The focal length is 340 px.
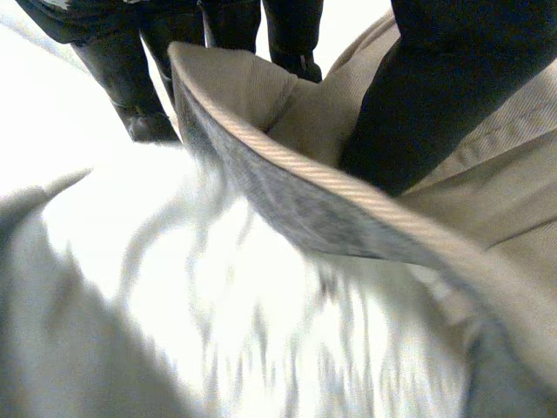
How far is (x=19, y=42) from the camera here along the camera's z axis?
1.434 feet
